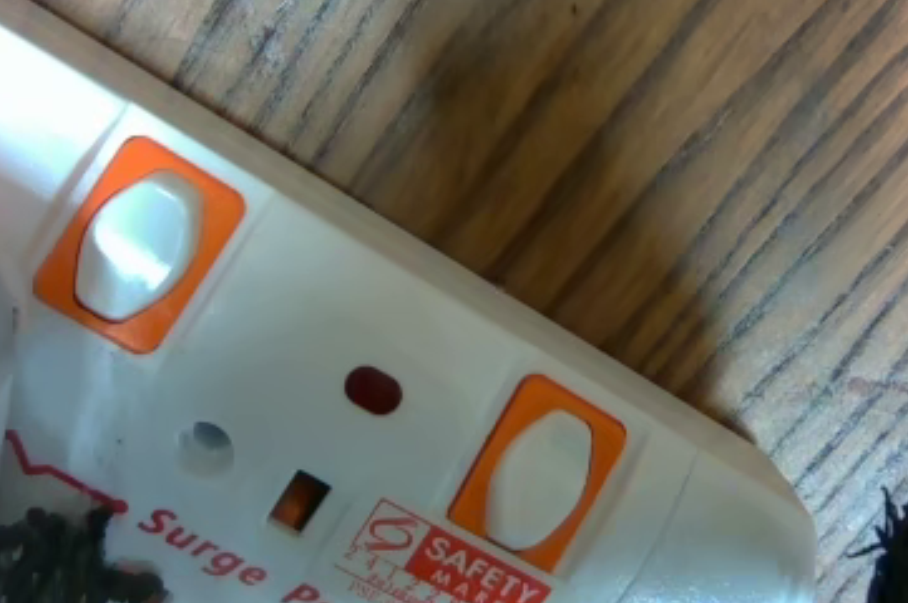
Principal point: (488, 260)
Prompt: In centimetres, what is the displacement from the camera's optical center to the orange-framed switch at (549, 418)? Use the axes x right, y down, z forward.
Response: (0.8, 2.0, 10.2)

